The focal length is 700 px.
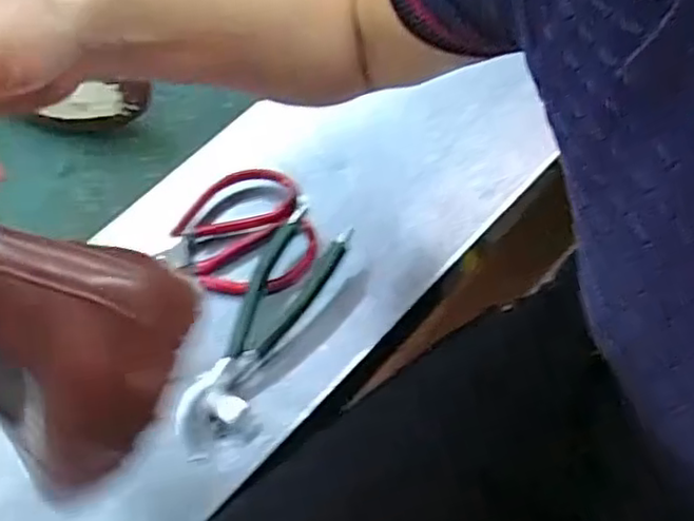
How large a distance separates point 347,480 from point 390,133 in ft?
0.958

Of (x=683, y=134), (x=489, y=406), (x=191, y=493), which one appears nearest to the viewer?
(x=683, y=134)

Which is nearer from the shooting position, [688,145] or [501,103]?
[688,145]

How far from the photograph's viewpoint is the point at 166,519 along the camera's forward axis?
18.55 inches

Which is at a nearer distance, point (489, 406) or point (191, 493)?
point (191, 493)

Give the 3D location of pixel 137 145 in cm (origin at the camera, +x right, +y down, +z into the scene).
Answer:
(-19.2, -10.6, 64.5)

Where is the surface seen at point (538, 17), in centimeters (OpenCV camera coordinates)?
(7.4, -9.4, 27.2)

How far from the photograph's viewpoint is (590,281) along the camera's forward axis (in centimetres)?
30.6

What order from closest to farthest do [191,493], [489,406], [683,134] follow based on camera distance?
[683,134]
[191,493]
[489,406]

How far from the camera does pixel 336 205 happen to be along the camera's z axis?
0.575 meters

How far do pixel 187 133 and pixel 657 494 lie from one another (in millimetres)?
489

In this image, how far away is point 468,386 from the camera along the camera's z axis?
1.806 feet

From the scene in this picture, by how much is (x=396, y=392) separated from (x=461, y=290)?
9.7 centimetres

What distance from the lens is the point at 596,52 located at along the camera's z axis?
25.5cm

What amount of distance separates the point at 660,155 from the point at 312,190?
14.07 inches

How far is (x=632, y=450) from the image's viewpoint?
502 mm

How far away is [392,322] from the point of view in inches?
21.01

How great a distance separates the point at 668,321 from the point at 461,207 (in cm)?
30.3

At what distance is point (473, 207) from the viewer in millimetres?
566

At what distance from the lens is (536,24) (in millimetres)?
275

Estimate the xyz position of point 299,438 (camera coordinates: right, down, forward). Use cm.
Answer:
(-3.5, 12.8, 50.6)

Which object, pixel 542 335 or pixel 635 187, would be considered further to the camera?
pixel 542 335

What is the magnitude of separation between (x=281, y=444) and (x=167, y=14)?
301 millimetres
